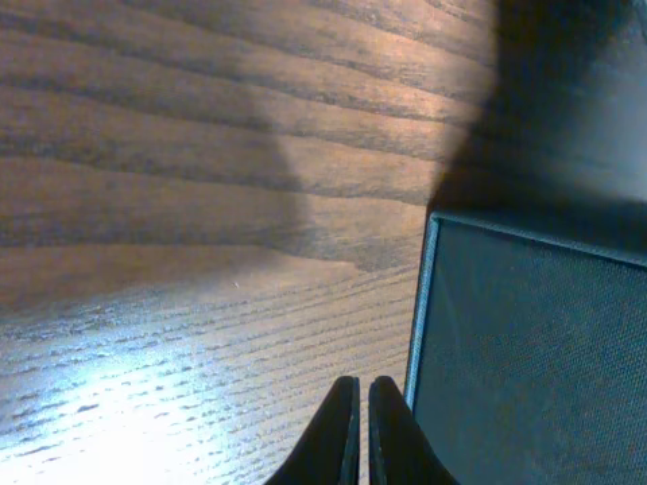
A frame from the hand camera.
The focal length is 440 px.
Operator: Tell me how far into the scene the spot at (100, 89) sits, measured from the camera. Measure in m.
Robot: 0.09m
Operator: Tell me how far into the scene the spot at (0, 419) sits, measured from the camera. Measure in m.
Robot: 0.09m
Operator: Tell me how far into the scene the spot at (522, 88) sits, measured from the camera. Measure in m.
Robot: 0.16m
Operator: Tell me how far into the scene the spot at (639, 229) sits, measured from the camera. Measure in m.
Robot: 0.12m
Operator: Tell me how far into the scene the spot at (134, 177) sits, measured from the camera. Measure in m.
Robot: 0.10m
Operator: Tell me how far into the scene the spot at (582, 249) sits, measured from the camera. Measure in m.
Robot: 0.10m
